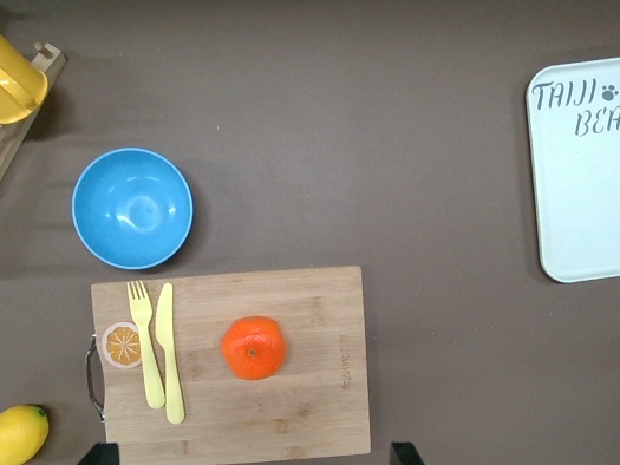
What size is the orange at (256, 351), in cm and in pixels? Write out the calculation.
Actual span ~ 7.2 cm
Endpoints: (240, 318), (268, 375)
Span in pixels = sqrt((268 - 240)**2 + (375 - 318)**2) = 64 px
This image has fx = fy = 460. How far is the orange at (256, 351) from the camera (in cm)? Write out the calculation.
Depth = focal length * actual span / span in pixels = 460 * 7.2 / 64 = 51.8 cm
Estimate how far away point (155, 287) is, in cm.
55.3
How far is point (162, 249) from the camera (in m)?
0.533
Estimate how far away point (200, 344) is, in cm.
56.0
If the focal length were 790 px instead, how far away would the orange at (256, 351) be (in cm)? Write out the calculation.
Depth = focal length * actual span / span in pixels = 790 * 7.2 / 64 = 88.9 cm
